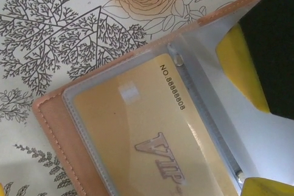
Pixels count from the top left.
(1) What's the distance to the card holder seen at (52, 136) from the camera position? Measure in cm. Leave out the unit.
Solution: 12.3
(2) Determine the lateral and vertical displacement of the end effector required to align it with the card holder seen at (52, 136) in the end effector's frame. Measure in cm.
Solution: left 3.6 and up 0.3
